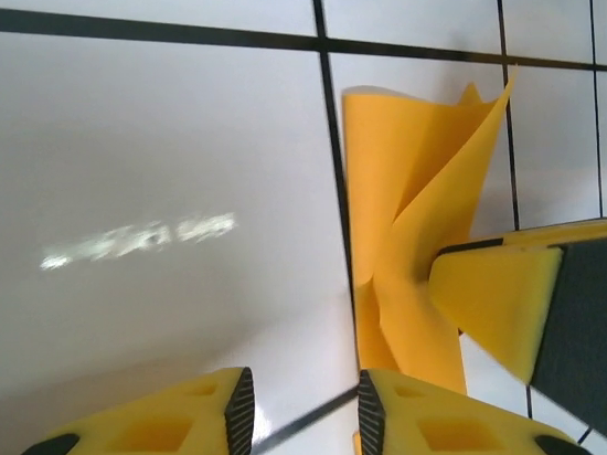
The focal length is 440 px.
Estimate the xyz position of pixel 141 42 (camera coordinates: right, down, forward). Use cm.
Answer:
(-3.3, -3.8, 8.9)

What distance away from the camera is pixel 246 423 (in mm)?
86

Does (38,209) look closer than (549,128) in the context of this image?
Yes

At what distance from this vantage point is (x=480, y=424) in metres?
0.068

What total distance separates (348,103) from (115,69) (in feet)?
0.208

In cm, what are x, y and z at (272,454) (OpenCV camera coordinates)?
(-0.8, 5.8, 11.2)

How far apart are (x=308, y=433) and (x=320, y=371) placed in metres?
0.017

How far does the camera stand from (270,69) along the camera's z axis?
0.357 feet

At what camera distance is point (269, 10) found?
10.9cm

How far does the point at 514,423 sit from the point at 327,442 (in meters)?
0.070

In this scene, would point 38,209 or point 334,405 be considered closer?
point 38,209

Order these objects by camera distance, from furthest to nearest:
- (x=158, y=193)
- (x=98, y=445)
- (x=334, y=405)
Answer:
(x=334, y=405) → (x=158, y=193) → (x=98, y=445)

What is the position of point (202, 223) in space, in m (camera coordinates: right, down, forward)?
(-0.023, -0.001, 0.098)

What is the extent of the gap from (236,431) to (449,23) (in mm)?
149

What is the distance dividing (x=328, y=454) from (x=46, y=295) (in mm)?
87

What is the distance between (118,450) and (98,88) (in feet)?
0.212

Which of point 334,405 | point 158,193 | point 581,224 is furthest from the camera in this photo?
point 581,224

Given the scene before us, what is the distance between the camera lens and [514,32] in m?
0.184

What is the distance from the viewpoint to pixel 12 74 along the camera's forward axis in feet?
0.248

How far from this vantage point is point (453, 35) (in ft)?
0.514

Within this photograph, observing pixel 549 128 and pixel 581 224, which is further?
pixel 549 128

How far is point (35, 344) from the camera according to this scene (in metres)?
0.079

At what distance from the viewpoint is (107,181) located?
8.6 centimetres
